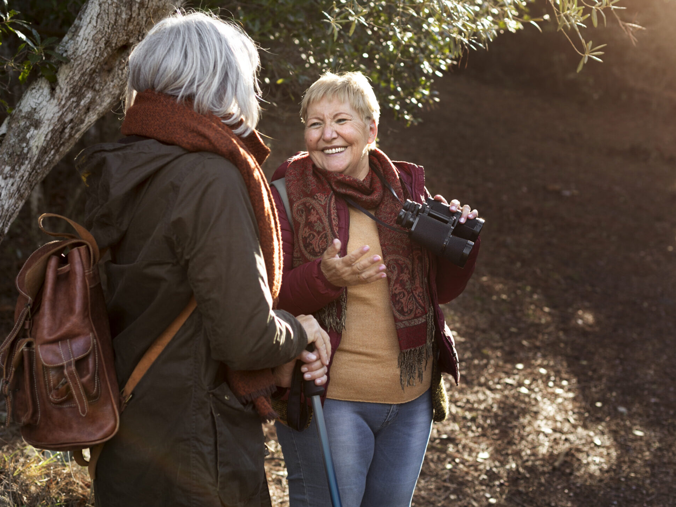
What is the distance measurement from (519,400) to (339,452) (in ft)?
10.5

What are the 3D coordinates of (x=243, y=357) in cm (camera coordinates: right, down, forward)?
(-23, 25, 161)

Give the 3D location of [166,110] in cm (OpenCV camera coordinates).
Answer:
(-42, -35, 164)

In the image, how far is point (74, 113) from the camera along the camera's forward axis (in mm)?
2540

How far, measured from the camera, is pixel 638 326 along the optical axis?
6392 mm

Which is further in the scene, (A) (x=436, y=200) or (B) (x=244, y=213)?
(A) (x=436, y=200)

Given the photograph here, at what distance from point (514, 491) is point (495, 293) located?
126 inches

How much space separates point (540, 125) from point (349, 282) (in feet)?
41.2

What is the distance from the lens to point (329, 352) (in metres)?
2.03

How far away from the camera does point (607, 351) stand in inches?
232

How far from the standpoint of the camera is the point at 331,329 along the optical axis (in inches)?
87.3

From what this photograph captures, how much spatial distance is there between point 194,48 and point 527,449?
12.1 ft

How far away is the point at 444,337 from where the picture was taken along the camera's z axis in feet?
7.73

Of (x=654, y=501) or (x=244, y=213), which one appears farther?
(x=654, y=501)

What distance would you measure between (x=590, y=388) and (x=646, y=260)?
11.3 feet

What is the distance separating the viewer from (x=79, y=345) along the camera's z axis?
163 cm

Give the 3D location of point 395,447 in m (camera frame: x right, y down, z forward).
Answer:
(0.20, 0.68, 2.31)

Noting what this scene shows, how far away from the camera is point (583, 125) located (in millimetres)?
14143

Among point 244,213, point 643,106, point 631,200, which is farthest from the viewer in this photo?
point 643,106

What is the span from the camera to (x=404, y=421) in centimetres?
233

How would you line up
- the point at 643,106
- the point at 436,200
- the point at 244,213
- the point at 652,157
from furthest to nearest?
the point at 643,106
the point at 652,157
the point at 436,200
the point at 244,213

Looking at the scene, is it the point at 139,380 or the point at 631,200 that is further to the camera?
the point at 631,200

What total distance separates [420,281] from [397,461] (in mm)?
633
